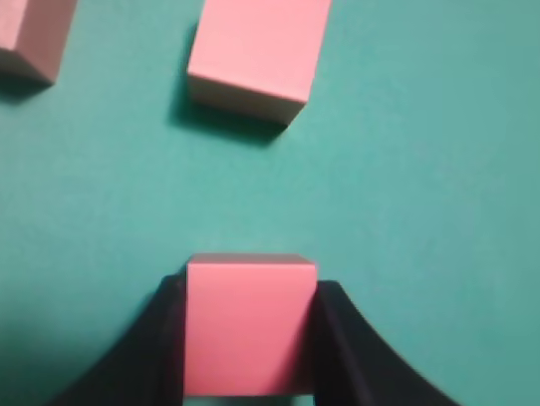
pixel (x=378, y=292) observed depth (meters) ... 0.163
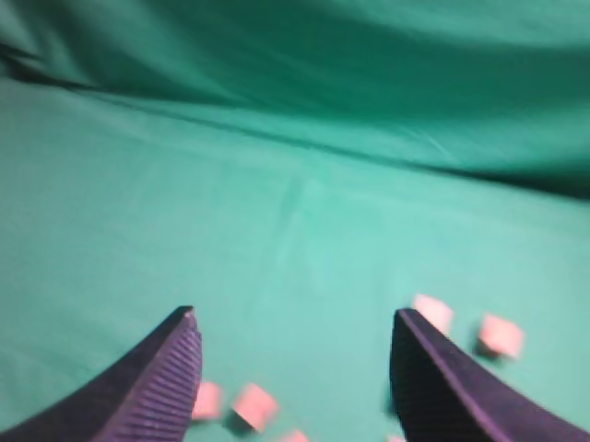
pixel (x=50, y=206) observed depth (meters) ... 0.642
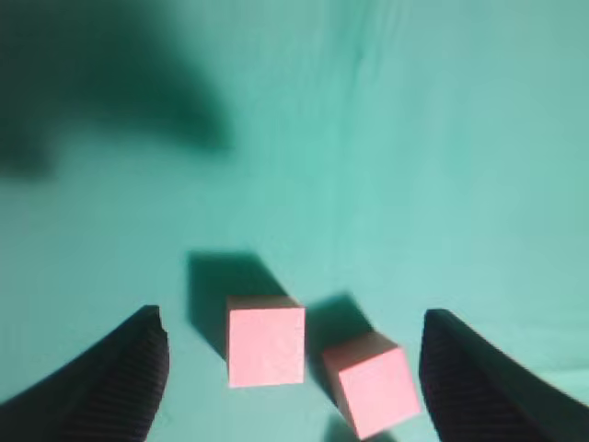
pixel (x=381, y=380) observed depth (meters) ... 0.182
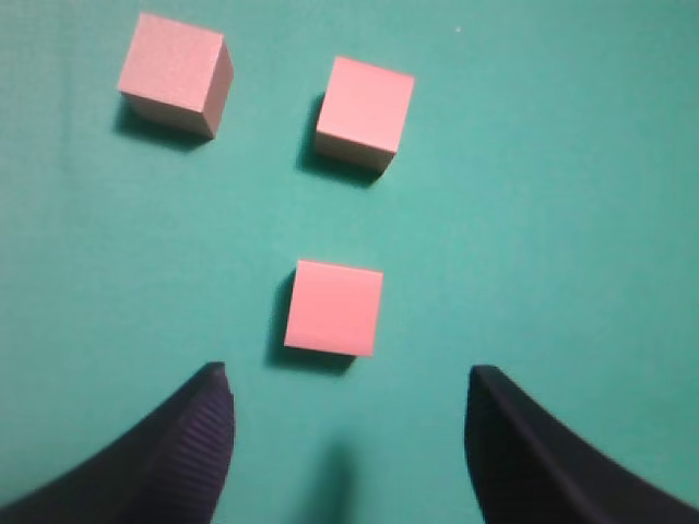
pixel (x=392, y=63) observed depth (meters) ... 0.237
